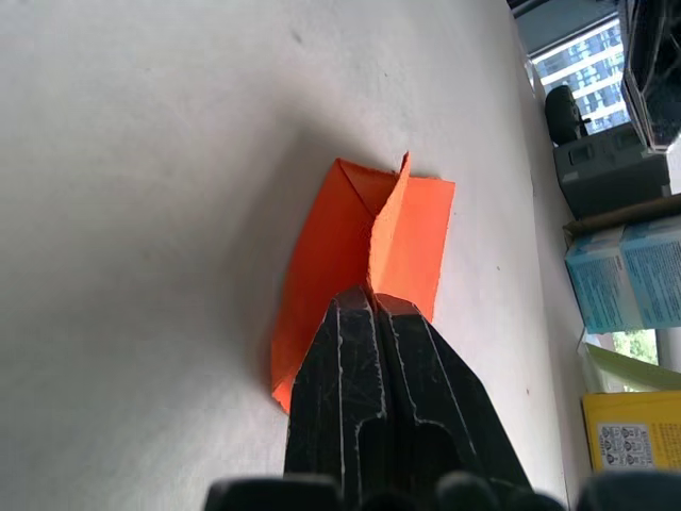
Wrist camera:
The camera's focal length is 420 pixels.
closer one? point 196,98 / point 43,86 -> Point 43,86 is closer to the camera.
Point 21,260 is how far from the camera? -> 61 millimetres or so.
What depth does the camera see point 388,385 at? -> The camera is 65 millimetres from point 388,385.
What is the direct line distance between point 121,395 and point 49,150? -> Just about 42 millimetres.
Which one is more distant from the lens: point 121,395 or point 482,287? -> Point 482,287 is the farther one.
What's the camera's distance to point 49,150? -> That's 69 millimetres.
